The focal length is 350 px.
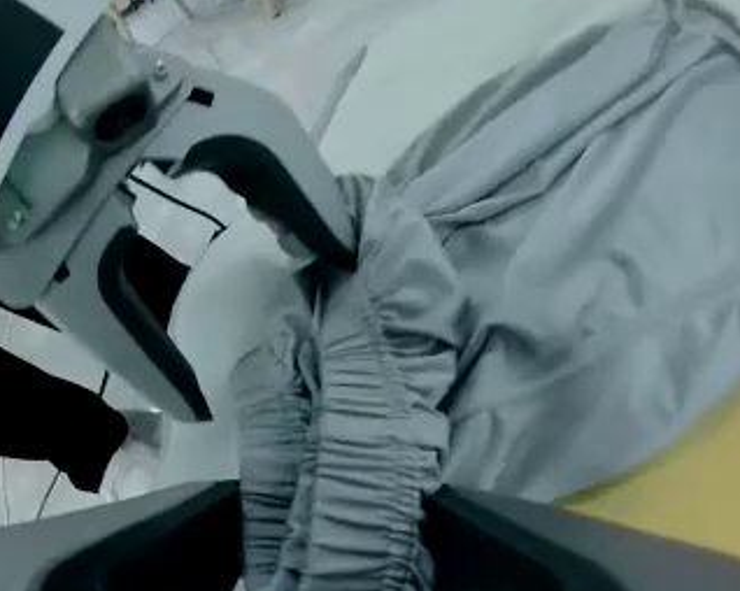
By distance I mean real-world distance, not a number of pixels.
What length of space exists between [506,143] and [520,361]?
0.422ft

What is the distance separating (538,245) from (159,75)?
0.155 meters

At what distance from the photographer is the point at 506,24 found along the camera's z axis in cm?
26.2

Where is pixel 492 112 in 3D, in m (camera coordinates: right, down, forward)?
(0.078, -0.115, 0.207)

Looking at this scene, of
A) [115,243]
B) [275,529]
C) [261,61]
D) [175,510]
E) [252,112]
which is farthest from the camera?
[261,61]

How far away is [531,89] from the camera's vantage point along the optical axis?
0.669 ft

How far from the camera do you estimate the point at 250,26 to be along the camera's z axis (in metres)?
1.038

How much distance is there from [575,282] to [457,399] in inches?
2.48

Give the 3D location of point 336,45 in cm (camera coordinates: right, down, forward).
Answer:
(-7.0, -61.7, 76.6)

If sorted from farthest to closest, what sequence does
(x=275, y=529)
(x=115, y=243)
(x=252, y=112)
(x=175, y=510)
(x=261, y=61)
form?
(x=261, y=61) > (x=252, y=112) > (x=115, y=243) > (x=275, y=529) > (x=175, y=510)

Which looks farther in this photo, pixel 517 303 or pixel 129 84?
pixel 517 303

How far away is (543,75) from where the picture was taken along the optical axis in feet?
0.669

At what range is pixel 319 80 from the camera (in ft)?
2.320

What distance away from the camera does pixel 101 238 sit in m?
0.101

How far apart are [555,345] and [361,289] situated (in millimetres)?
72

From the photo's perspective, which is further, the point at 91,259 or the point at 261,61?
the point at 261,61

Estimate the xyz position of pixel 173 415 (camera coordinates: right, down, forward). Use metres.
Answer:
(-0.084, 0.051, 0.131)

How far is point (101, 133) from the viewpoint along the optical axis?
81mm

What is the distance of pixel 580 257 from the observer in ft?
0.428

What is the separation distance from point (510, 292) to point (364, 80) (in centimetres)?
28.3

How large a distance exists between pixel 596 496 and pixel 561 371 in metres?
0.043

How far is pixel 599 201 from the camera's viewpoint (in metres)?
0.140

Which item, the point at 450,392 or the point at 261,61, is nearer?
the point at 450,392
